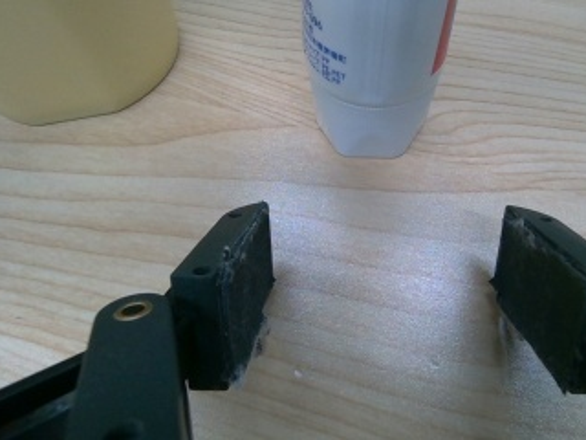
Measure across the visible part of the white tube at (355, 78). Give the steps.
Real span ≈ 3.3 cm
Edge pixels: (310, 78), (436, 78)
Span in the image = 436 - 310 = 126 px
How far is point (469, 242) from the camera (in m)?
0.114
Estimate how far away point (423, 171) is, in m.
0.125
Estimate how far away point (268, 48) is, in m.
0.152
